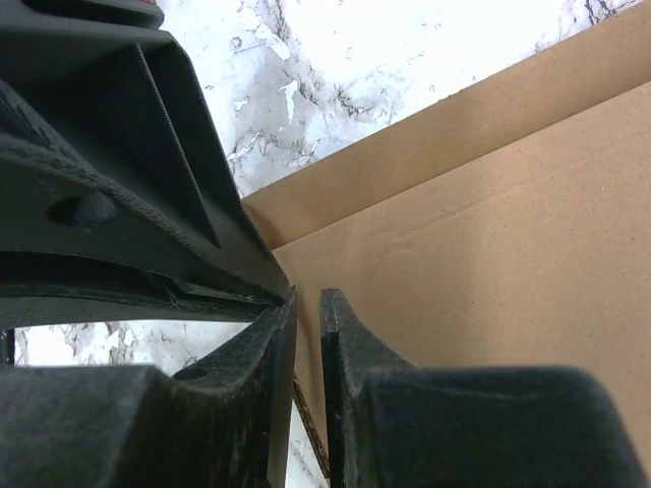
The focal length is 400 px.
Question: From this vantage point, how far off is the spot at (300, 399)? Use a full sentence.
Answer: Judging by eye, the spot at (300, 399) is 15.7 cm from the camera.

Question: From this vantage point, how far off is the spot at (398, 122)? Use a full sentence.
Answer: Judging by eye, the spot at (398, 122) is 16.6 cm from the camera.

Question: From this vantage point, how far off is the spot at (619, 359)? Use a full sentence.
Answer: Judging by eye, the spot at (619, 359) is 12.5 cm from the camera.

